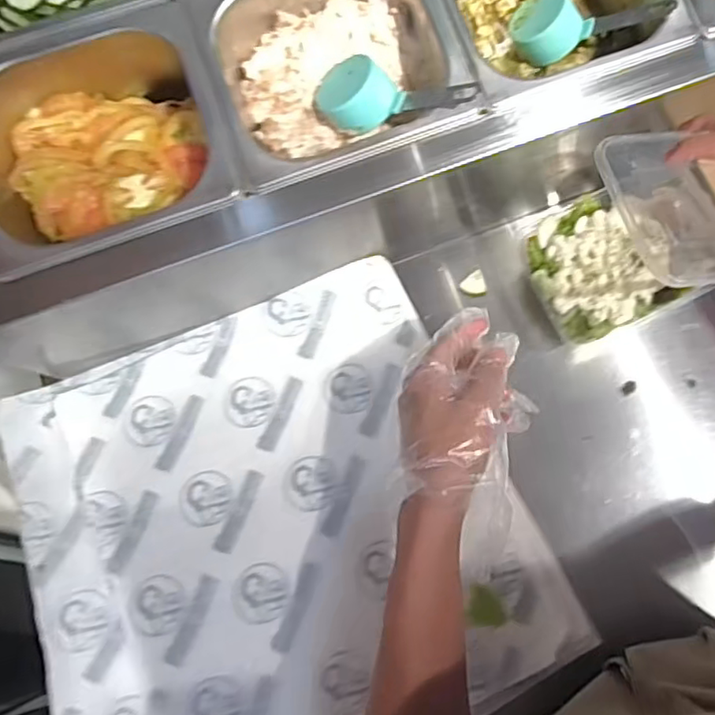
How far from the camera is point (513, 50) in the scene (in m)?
0.486

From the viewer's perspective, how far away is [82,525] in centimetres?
55.3

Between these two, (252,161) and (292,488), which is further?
(292,488)

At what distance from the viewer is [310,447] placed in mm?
536

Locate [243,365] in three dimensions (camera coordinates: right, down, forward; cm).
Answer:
(-9.4, 0.3, 55.9)

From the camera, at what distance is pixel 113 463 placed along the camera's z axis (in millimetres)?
562

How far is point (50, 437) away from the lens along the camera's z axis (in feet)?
1.839

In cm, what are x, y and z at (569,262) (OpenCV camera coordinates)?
(17.1, -7.7, 46.8)

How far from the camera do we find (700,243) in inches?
18.05

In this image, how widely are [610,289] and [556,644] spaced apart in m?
0.267

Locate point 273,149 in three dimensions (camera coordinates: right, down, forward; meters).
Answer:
(-0.060, -0.154, 0.451)

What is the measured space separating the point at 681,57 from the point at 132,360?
1.703ft

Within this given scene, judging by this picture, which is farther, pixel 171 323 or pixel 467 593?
pixel 171 323

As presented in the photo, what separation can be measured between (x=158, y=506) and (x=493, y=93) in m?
0.418

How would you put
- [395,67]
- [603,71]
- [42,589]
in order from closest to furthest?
1. [603,71]
2. [395,67]
3. [42,589]

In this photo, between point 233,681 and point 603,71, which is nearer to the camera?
point 603,71

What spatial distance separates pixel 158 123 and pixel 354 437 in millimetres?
294

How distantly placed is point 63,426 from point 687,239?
21.05 inches

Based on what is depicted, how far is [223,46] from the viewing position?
45.5cm

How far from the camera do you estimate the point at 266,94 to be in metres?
0.469

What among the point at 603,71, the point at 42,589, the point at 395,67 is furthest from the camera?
the point at 42,589

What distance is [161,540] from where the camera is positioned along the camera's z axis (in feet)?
1.773

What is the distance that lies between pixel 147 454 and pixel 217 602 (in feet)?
0.431
